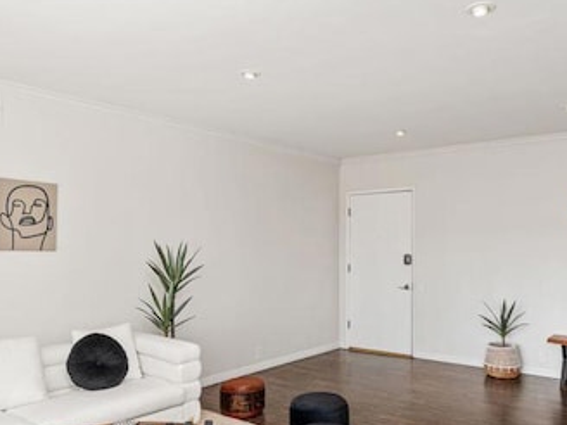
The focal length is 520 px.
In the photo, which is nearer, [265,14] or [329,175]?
[265,14]

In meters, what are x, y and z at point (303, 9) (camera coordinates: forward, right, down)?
(2.81, 0.12, -1.06)

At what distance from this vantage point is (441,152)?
21.3 ft

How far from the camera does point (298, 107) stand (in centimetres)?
475

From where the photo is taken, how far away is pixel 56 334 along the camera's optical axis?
437 centimetres

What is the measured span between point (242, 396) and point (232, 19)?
2.99 meters

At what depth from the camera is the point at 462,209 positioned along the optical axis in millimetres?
6271

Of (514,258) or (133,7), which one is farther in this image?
(514,258)

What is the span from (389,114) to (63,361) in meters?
3.49

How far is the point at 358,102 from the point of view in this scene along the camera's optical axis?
4.56 meters

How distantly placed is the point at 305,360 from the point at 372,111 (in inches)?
131

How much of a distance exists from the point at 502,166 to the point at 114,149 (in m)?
4.26

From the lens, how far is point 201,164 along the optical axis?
18.3 ft

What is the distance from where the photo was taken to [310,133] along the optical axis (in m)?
5.77

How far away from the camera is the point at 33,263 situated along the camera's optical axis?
14.1ft

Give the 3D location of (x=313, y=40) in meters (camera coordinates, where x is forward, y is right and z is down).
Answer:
(3.22, 0.20, -1.04)

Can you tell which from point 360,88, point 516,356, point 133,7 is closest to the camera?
point 133,7

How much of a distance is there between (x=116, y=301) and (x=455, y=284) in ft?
12.9

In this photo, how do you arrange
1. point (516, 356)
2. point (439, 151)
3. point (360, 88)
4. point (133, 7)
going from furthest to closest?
point (439, 151), point (516, 356), point (360, 88), point (133, 7)

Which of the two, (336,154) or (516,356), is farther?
(336,154)

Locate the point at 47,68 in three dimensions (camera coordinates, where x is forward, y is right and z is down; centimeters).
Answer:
(388, -163, -100)

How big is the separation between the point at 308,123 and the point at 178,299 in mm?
2205

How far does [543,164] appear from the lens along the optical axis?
5669 mm
